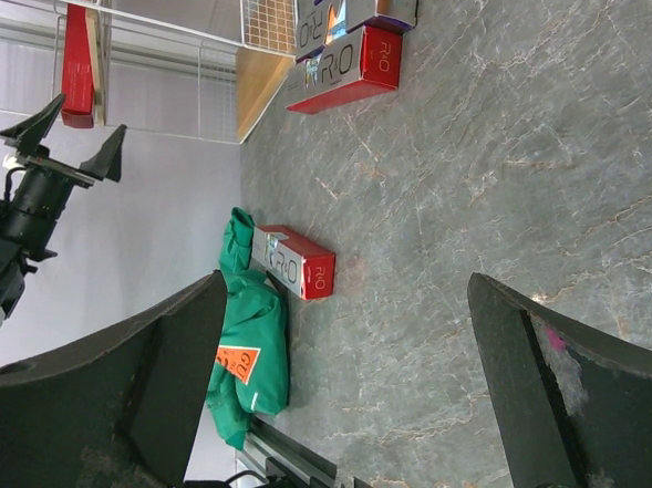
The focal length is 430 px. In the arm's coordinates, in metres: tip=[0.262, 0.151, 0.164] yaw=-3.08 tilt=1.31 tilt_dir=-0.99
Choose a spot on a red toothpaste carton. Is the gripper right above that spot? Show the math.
Red toothpaste carton: at (358, 68)
Spot straight below the gripper: (607, 280)
Gap right in the image: about -0.172 m
Gap up in the image: about 0.182 m
Image right, in the arm's axes = (cos(yaw), sin(yaw)) = (cos(-3.08), sin(-3.08)) = (-0.998, -0.062)
Image up, in the arm's axes = (-sin(yaw), cos(yaw)) = (0.062, -0.998)
Move = gap right * image right + gap up * image up = -0.172 * (-0.998, -0.062) + 0.182 * (0.062, -0.998) = (0.183, -0.171) m
New position = tip + move = (0.262, 0.151) + (0.183, -0.171) = (0.445, -0.020) m
Length of the move = sqrt(0.183^2 + (-0.171)^2) = 0.250 m
Lined up (within 0.02 m)? 0.250 >= 0.02, so no
